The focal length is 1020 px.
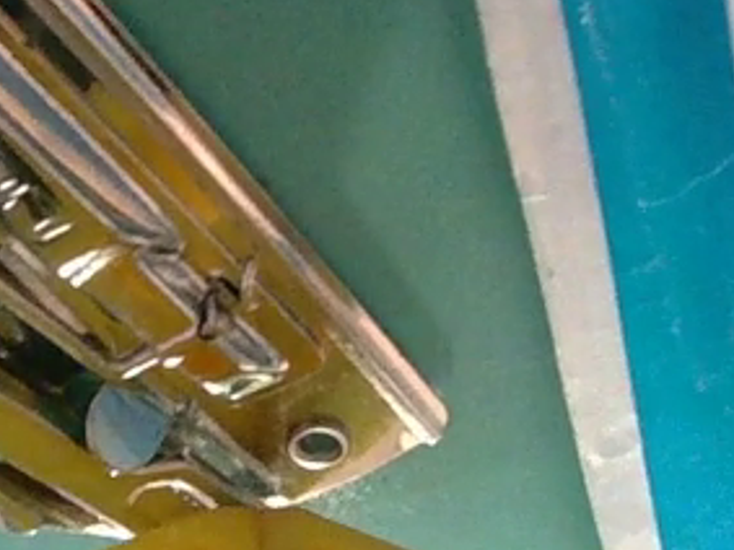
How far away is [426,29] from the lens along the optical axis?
68 millimetres

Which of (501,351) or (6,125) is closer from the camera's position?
(6,125)

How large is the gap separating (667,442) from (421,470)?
2.3 centimetres

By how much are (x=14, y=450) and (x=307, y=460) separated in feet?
0.083

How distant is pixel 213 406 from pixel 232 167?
0.023m

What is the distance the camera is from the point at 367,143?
0.073 m

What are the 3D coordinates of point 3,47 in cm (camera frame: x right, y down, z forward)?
(-2.3, -1.5, 6.2)

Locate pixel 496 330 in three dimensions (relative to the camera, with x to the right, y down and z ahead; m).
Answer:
(0.010, 0.004, 0.086)

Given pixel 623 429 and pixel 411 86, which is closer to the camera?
pixel 411 86

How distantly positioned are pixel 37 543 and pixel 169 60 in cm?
5.2

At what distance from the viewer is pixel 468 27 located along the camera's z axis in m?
0.069

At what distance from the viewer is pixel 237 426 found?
0.088 m

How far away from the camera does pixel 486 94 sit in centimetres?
7.2

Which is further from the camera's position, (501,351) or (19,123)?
(501,351)

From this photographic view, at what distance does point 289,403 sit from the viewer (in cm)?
8.7

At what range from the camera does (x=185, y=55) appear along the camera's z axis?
0.220 feet

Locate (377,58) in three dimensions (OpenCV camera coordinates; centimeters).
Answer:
(0.1, -1.5, 6.9)

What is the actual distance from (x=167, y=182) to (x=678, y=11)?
37 millimetres

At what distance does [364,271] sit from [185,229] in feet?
0.048

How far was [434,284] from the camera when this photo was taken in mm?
82

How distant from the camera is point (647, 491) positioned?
0.102m
